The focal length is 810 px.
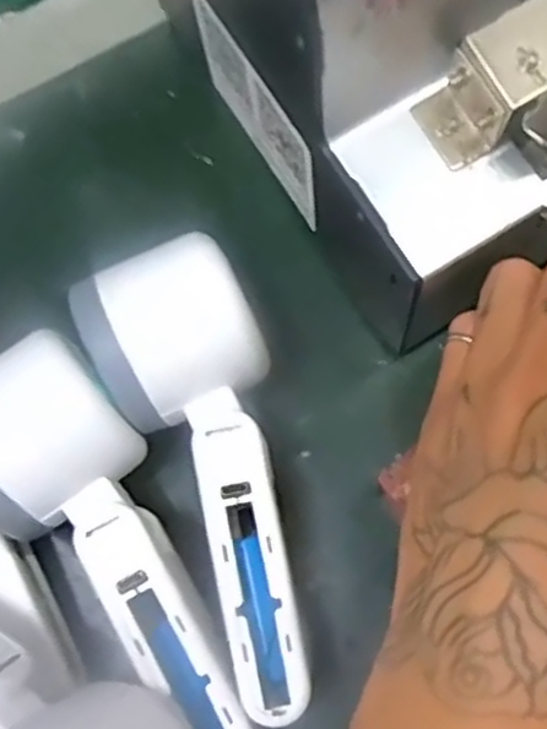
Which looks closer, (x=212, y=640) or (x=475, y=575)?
(x=475, y=575)

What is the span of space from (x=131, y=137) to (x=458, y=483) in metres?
0.210

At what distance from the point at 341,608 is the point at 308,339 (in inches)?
4.07

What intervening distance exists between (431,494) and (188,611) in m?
0.090

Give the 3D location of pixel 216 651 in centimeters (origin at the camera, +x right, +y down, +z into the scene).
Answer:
(-1.8, 9.3, 25.7)

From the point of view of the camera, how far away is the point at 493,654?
0.645ft

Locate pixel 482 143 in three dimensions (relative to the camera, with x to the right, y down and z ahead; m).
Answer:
(0.064, -0.067, 0.249)

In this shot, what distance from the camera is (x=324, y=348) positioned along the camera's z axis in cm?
31.8

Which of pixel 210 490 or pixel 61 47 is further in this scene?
pixel 61 47

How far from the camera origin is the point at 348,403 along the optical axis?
315mm

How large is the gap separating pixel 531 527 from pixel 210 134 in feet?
0.736

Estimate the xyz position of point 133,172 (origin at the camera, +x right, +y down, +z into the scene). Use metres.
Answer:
(-0.056, -0.077, 0.344)

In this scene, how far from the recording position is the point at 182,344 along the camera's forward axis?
0.272 m

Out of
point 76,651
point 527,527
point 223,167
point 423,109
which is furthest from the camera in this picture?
point 223,167

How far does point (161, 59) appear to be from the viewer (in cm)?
35.7

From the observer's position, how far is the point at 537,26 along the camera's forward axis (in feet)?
0.765

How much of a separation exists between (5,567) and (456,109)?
0.708 ft

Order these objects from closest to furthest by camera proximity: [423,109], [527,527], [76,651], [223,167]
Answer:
1. [527,527]
2. [423,109]
3. [76,651]
4. [223,167]

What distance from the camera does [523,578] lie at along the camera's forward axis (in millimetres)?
198

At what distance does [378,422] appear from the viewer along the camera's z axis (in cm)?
31.4

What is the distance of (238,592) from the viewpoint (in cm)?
26.1

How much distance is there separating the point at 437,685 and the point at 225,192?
216 mm

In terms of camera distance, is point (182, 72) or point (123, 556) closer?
point (123, 556)
